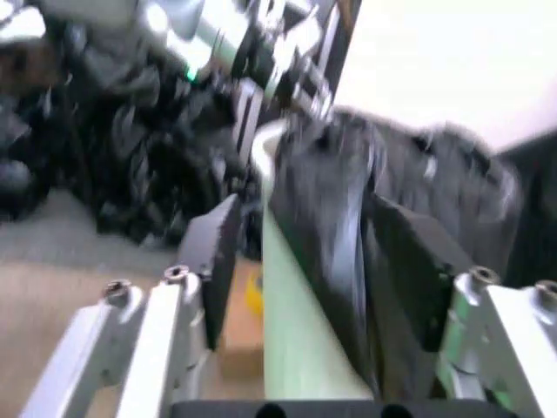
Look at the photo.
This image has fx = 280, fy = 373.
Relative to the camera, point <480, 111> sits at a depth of 45.8 cm.
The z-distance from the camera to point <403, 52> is 61.9 cm.
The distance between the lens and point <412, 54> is 59.7 cm.
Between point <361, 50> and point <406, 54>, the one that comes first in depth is point <406, 54>.
